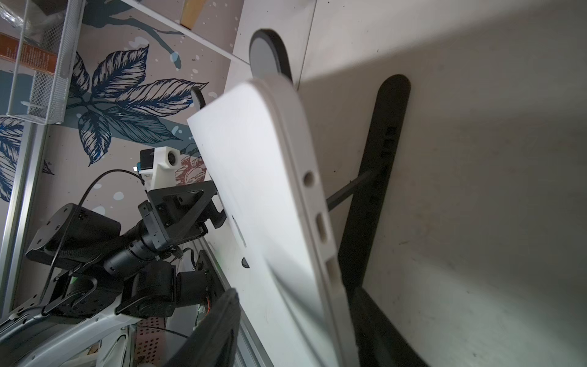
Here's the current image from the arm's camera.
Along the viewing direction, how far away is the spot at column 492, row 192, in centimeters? approx. 12.8 centimeters
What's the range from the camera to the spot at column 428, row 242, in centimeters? approx. 15.0 centimeters
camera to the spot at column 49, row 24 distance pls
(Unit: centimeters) approx. 41.4 centimeters
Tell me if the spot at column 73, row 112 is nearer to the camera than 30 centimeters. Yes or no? no
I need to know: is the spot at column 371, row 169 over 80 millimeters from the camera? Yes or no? yes
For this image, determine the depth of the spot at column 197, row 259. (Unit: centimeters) approx. 51.8 centimeters
